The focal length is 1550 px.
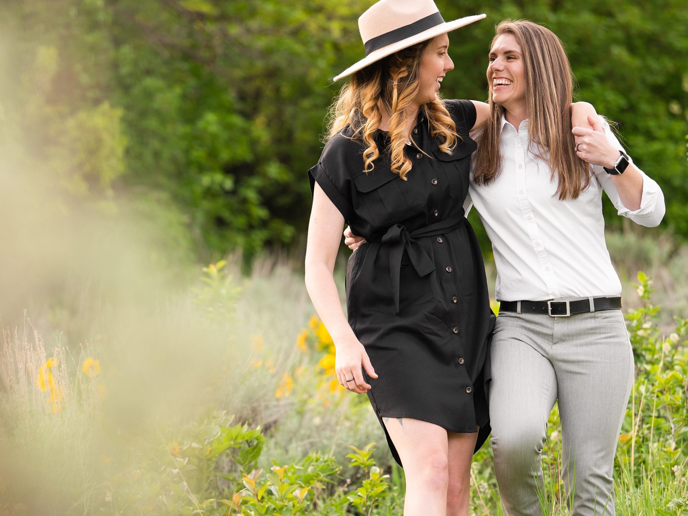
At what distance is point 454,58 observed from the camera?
979 inches

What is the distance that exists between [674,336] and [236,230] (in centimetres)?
1741

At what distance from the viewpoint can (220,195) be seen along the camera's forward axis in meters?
24.7

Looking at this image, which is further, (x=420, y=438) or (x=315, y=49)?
(x=315, y=49)

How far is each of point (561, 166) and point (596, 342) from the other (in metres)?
0.65

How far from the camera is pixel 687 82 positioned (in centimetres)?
2573

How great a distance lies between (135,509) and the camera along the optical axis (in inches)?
249

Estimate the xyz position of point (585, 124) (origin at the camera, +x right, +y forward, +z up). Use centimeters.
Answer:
(87, 560, 48)

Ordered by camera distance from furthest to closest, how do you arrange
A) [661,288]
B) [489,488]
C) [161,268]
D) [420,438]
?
[161,268] > [661,288] > [489,488] > [420,438]

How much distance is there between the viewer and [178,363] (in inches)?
299

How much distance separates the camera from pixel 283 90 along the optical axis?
26.3 metres

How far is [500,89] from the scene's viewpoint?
5.86 m

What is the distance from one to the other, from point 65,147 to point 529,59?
39.4 ft

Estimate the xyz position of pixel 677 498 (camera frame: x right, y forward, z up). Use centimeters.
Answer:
(125, 582, -90)

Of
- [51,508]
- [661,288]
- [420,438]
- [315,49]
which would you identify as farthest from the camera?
[315,49]

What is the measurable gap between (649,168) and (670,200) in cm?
102

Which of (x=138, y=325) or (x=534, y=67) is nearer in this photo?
(x=534, y=67)

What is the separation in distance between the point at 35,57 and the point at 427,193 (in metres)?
11.6

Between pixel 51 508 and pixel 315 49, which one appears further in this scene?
pixel 315 49

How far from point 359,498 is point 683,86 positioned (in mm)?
20243

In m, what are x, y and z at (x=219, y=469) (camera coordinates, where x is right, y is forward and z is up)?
(-0.60, 7.42, -1.01)

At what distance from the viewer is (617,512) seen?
629 cm

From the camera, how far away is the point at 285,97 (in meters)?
26.5
